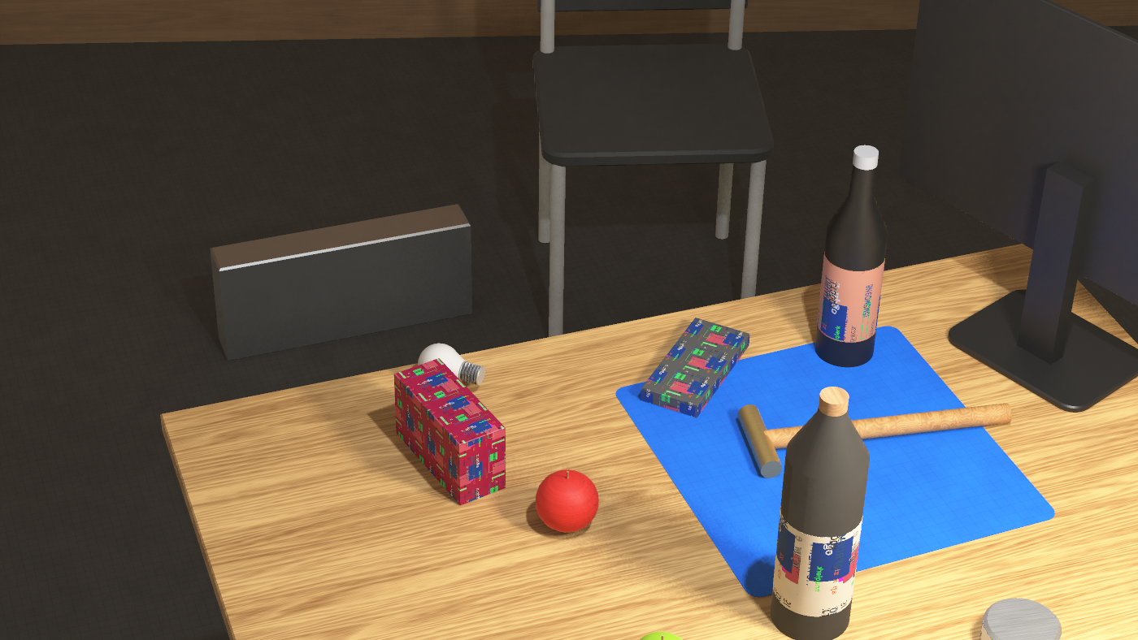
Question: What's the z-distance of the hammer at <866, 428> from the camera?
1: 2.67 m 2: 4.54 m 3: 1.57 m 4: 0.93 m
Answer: 1

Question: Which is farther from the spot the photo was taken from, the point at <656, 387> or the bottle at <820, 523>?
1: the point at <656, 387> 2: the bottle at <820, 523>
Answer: 1

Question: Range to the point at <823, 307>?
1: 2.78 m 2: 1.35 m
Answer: 1

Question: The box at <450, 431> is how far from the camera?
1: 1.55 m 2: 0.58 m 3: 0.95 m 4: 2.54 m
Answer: 4

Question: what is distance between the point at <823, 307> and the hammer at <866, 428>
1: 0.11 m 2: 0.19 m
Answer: 2

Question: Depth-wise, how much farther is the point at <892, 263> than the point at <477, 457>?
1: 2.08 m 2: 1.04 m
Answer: 1

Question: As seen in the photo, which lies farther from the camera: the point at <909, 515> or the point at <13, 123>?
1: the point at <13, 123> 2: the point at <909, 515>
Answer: 1

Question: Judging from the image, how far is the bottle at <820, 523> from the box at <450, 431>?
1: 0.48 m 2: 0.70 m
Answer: 1

